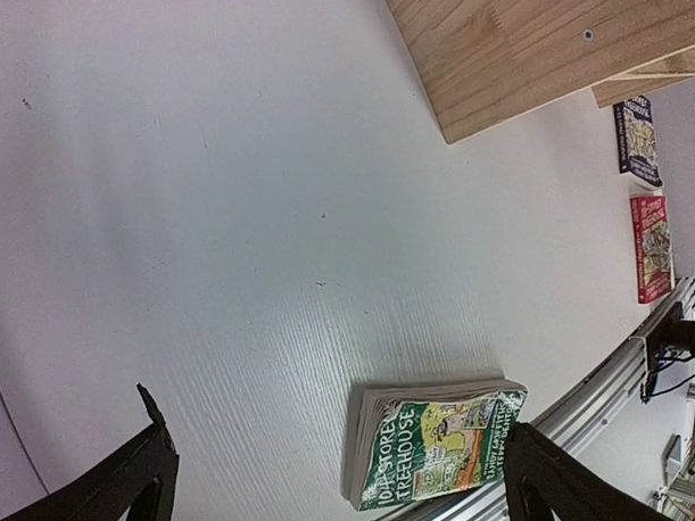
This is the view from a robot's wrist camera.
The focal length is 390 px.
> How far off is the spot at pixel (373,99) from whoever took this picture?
~37.6 centimetres
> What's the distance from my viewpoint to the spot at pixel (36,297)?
~25.4 centimetres
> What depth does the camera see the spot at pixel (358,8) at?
~37.3 centimetres
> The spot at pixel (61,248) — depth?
~26.4 centimetres
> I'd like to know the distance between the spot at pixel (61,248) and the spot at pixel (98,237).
~3.5 centimetres
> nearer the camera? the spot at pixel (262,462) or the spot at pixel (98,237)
the spot at pixel (98,237)
